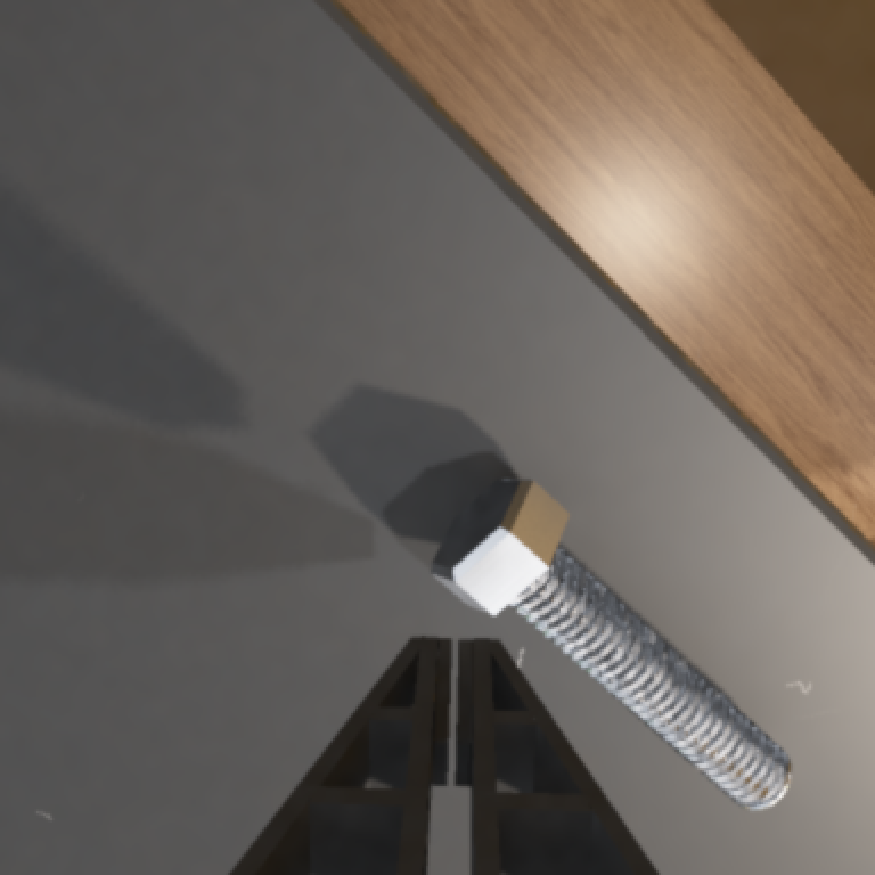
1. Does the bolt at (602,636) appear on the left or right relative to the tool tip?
right
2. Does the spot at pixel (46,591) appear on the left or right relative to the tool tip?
left
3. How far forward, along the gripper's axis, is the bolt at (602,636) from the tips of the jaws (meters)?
~0.022 m
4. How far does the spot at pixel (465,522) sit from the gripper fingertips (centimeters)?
~3.3 cm
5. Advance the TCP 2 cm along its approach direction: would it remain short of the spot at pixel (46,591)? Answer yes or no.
yes
